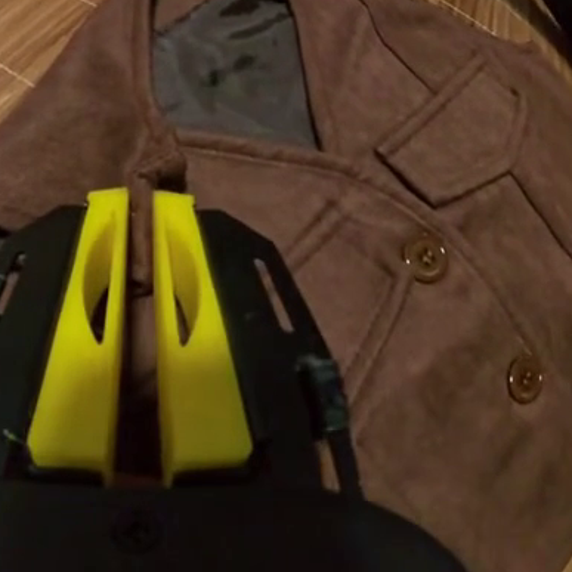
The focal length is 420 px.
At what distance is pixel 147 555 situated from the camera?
4.9cm

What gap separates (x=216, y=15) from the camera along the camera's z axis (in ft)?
0.737

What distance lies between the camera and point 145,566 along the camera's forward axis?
1.88 inches

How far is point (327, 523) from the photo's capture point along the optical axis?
5.9 cm

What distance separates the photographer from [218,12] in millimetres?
226

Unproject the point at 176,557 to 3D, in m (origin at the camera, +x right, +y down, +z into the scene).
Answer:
(-0.011, 0.037, 0.050)

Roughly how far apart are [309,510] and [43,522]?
38mm

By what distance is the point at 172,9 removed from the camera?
21.5cm

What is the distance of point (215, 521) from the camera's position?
0.055 metres

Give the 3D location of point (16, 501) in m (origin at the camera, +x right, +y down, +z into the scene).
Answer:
(-0.034, 0.032, 0.047)

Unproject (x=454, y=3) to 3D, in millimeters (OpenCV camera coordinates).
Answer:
(165, -225, 307)

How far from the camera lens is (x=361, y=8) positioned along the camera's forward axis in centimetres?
25.7

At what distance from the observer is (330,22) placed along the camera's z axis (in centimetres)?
24.4
